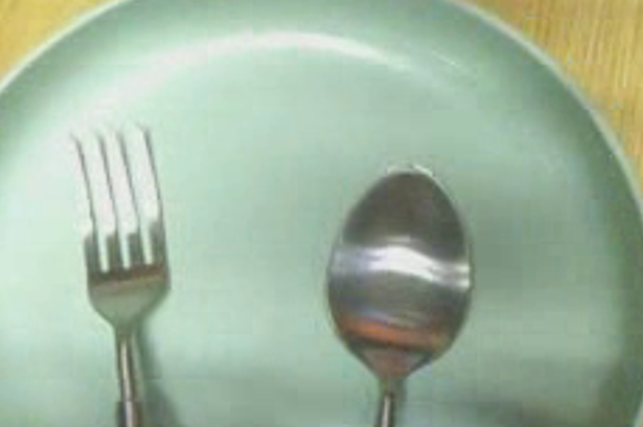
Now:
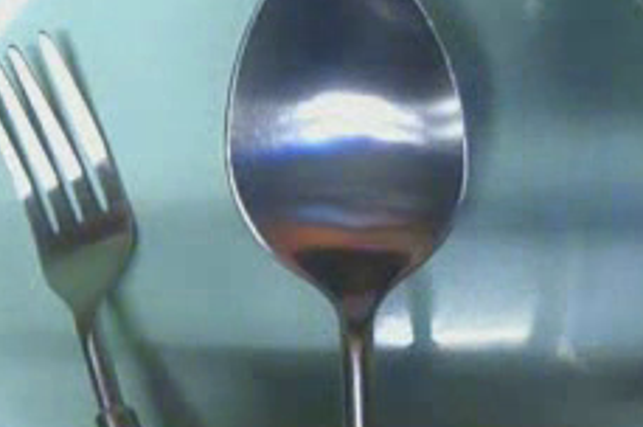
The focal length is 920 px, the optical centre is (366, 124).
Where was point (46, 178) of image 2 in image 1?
[106, 226]
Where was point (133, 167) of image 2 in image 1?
[177, 231]
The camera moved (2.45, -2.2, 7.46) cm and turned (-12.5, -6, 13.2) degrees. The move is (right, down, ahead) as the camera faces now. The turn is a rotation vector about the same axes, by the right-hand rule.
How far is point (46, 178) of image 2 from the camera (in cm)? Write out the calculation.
In image 1: (106, 226)
Lens distortion: too large to triangulate
Depth by eye ≈ 19.1 cm
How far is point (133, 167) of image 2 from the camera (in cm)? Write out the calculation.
In image 1: (177, 231)
Lens distortion: too large to triangulate
Depth by eye ≈ 19.0 cm
